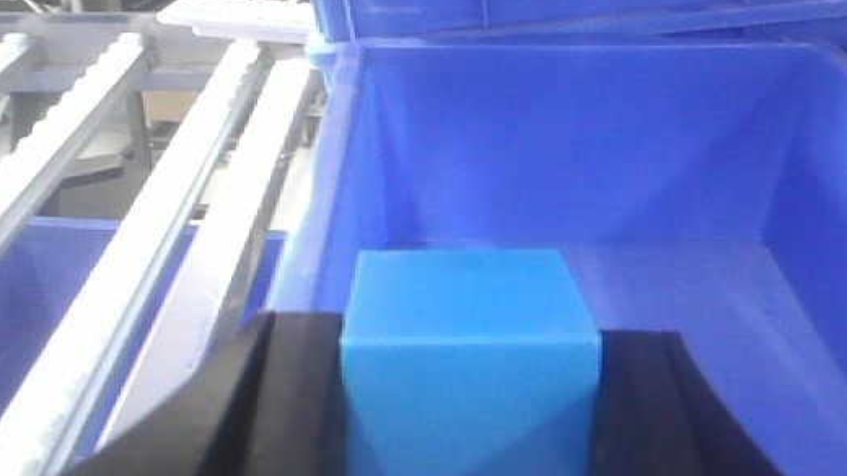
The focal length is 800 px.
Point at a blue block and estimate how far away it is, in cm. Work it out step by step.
Location: (466, 405)
Edge pixels: (349, 405), (592, 401)
Apparent span = √((592 − 349)² + (405 − 401)²) = 243 px
True span ≈ 3.2 cm
Depth = focal length × true span ÷ apparent span = 800 × 3.2 ÷ 243 = 10.5 cm
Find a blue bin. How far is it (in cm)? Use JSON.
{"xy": [727, 175], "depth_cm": 61.9}
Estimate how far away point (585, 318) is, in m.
0.11
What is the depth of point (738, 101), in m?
0.59
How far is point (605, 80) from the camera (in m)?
0.58
